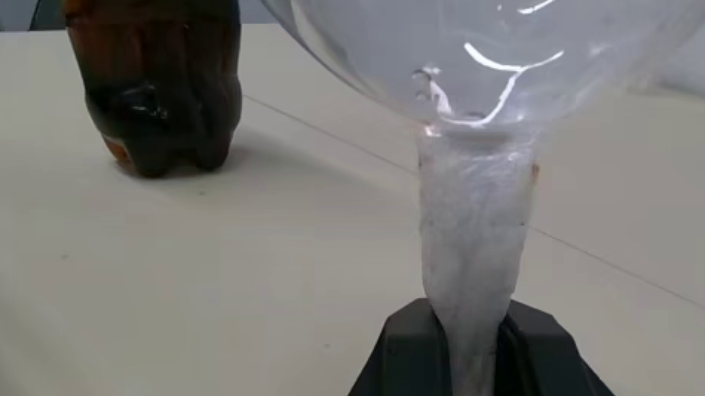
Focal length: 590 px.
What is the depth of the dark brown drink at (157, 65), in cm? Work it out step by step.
Physical span ≈ 6.4 cm
Opposite edges: (81, 67), (237, 64)
Apparent span = √((237 − 81)² + (67 − 64)²) = 156 px
Distance from the camera = focal length × physical span / apparent span = 590 × 6.4 / 156 = 24.2 cm
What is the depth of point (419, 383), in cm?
6.9
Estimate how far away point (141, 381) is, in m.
0.157
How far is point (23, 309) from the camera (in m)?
0.178
